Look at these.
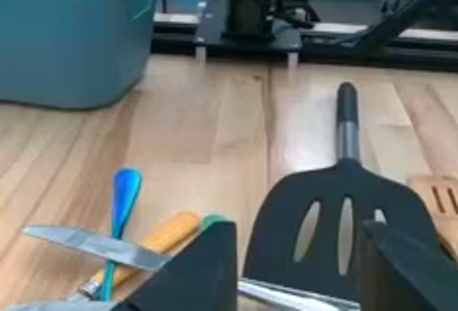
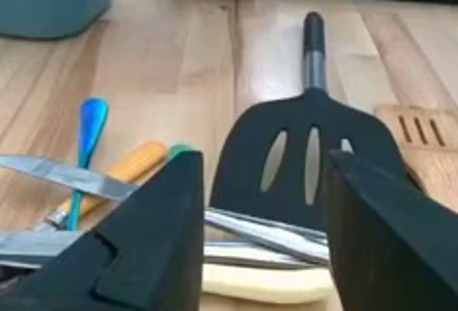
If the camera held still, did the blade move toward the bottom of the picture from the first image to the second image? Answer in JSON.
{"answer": "no"}
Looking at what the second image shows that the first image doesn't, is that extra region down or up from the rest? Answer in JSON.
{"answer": "down"}
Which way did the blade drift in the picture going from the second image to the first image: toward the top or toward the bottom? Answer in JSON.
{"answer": "toward the bottom"}
